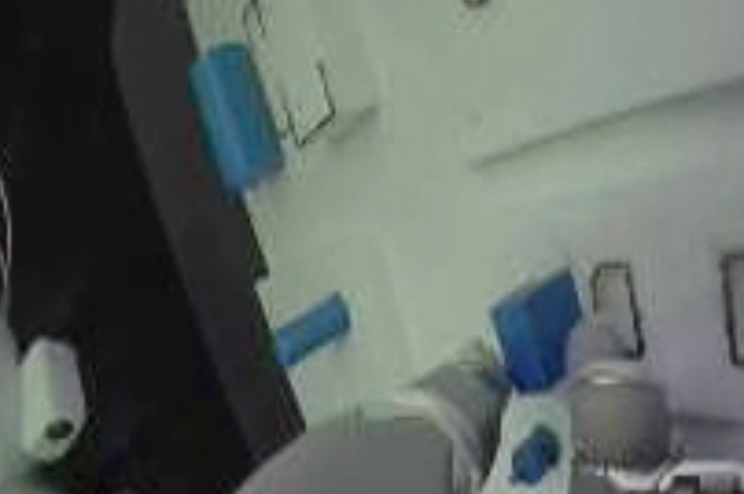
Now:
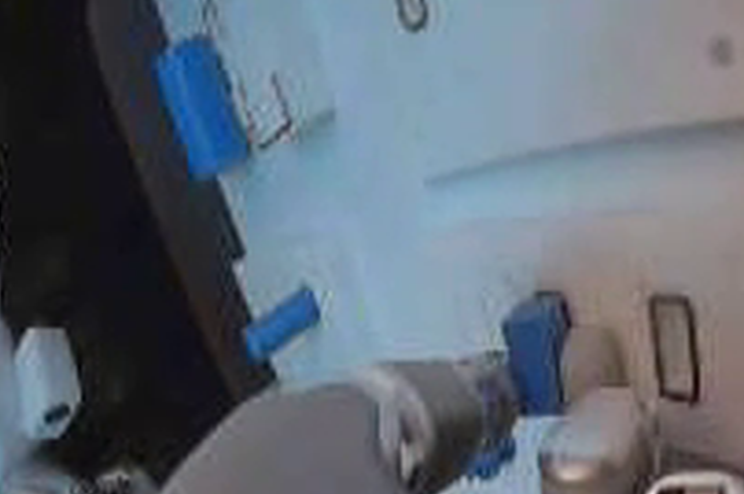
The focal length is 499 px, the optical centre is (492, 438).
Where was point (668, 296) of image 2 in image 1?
[742, 253]
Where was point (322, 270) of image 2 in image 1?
[353, 272]
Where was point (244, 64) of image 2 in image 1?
[286, 61]
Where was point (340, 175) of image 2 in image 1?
[380, 171]
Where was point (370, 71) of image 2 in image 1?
[420, 56]
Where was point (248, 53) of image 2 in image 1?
[291, 48]
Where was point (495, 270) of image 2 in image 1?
[548, 252]
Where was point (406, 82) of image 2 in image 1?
[461, 62]
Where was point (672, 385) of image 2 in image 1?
[743, 350]
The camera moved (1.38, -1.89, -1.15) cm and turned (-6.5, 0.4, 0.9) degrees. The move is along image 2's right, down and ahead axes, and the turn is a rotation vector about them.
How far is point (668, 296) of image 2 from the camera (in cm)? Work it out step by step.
In image 1: (742, 253)
Lens distortion: too large to triangulate
Depth ≈ 11.0 cm
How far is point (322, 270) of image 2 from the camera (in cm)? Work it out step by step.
In image 1: (353, 272)
Lens distortion: too large to triangulate
Depth ≈ 22.4 cm
